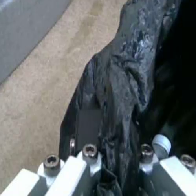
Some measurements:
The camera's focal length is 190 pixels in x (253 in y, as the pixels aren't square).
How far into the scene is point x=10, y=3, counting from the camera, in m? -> Approx. 0.477 meters
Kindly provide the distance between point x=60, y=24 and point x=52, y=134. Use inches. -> Approx. 14.0 inches
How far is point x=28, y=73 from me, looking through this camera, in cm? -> Approx. 59.1 centimeters
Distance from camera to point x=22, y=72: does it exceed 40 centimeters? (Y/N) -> Y
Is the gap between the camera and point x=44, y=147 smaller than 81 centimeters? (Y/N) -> Y
